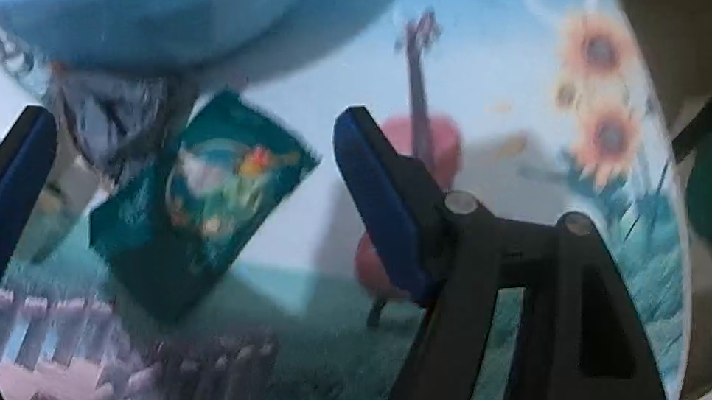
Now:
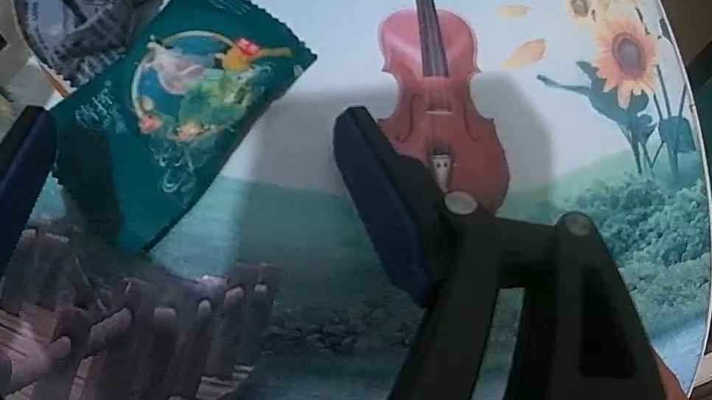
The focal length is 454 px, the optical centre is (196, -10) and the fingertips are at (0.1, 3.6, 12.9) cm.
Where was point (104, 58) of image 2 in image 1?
[142, 162]
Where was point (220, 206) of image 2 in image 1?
[235, 285]
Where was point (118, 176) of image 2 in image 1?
[153, 261]
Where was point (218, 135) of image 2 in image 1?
[234, 231]
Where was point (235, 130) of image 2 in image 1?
[249, 226]
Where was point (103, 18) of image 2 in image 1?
[141, 130]
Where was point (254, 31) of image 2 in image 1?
[267, 141]
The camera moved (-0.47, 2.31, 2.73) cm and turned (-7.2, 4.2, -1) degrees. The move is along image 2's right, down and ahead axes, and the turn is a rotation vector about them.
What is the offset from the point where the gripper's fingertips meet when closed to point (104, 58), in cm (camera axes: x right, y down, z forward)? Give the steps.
Same point in image 1: (142, 162)
Lens distortion: too large to triangulate
Estimated depth: about 14.6 cm
Right of the camera = (x - centre x) * depth / focal length = (104 - 196) * 14.6 / 454 = -3.0 cm
Down from the camera = (y - centre y) * depth / focal length = (58 - (-10)) * 14.6 / 454 = 2.2 cm
Offset = (right, down, depth) - fingertips = (-3.0, 2.2, 14.6) - (0.1, 3.6, 12.9) = (-3.1, -1.4, 1.7) cm
Between the fingers? no
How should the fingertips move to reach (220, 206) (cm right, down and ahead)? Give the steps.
Same point in image 1: (235, 285)
Lens distortion: too large to triangulate
Estimated depth: about 11.5 cm
Right of the camera: about 0.7 cm
Down from the camera: about 6.0 cm
Offset = (right, down, depth) - fingertips = (0.7, 6.0, 11.5) - (0.1, 3.6, 12.9) = (0.6, 2.4, -1.4) cm
Between the fingers? no
